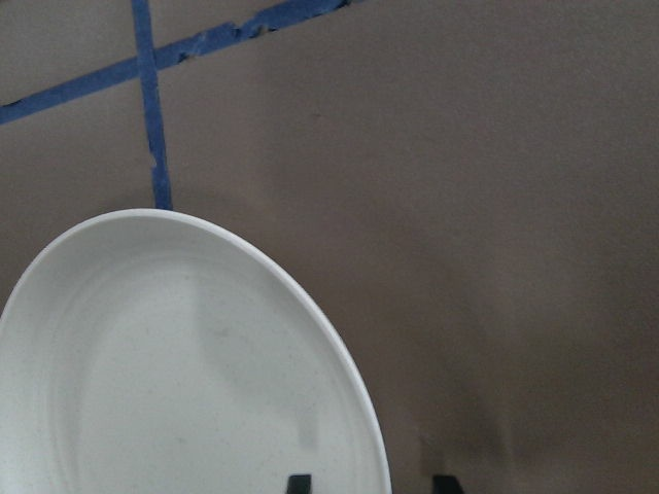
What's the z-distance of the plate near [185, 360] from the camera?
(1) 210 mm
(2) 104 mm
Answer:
1
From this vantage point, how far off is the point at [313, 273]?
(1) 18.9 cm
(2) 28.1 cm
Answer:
1
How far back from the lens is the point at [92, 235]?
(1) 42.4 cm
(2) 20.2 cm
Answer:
2
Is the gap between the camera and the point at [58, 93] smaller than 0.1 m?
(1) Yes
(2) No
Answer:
2
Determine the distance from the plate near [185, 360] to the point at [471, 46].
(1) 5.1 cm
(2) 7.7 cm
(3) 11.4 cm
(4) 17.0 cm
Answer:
4
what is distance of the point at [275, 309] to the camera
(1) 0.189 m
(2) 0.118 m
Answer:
1
